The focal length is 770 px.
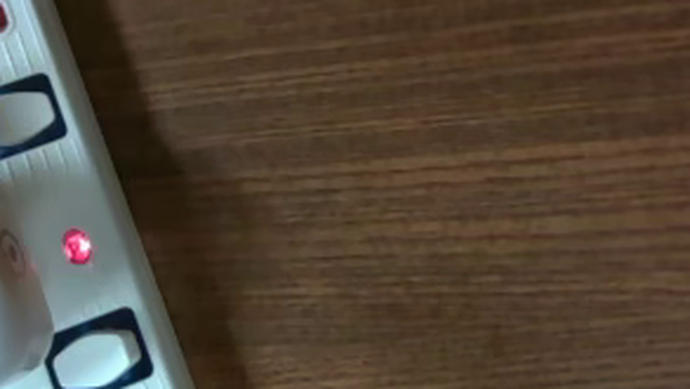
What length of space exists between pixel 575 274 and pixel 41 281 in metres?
0.113

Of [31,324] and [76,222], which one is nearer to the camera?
[31,324]

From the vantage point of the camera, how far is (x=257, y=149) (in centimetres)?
17.5

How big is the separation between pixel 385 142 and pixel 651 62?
57 millimetres

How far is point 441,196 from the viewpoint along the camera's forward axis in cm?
17.3

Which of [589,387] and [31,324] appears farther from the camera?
[589,387]

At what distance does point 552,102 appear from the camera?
17.3cm

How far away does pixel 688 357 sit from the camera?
0.565ft

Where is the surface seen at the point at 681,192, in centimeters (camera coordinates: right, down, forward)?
(6.8, -0.1, 17.3)

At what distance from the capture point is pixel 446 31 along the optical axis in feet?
0.571

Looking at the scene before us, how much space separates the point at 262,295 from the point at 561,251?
6.5 centimetres

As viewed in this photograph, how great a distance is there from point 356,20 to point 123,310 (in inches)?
3.24

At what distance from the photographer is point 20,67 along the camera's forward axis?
15.9 cm

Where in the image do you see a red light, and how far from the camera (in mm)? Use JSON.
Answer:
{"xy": [76, 248], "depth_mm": 157}

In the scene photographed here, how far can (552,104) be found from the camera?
173 mm

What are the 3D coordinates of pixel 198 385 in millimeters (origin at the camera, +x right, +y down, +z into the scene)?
(-34, 44, 175)

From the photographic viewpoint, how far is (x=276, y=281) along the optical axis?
174 millimetres
